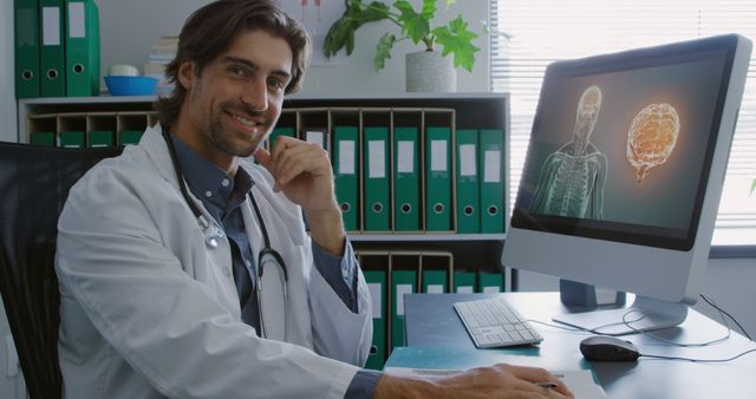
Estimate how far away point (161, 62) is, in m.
2.480
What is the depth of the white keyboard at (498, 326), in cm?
122.9
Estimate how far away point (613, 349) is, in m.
1.050
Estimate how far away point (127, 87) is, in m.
2.334
